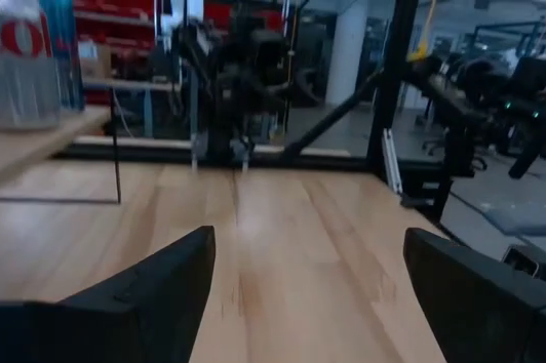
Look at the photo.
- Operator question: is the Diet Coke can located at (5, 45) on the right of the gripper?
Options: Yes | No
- No
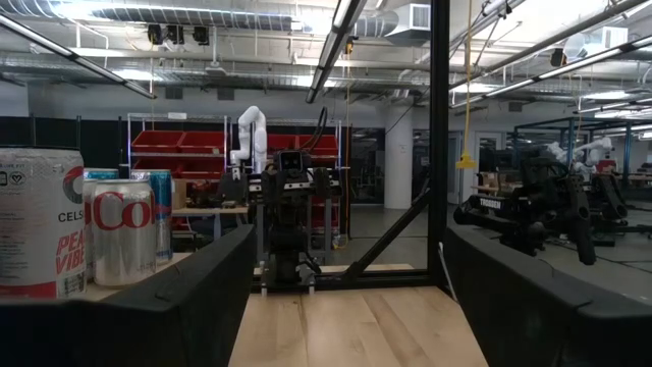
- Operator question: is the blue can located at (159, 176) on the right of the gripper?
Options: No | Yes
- No
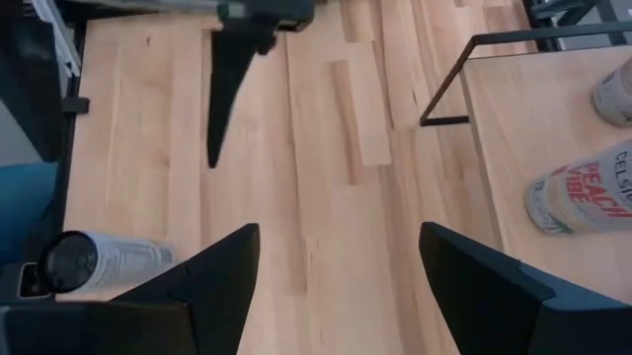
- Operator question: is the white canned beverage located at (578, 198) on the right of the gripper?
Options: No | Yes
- Yes
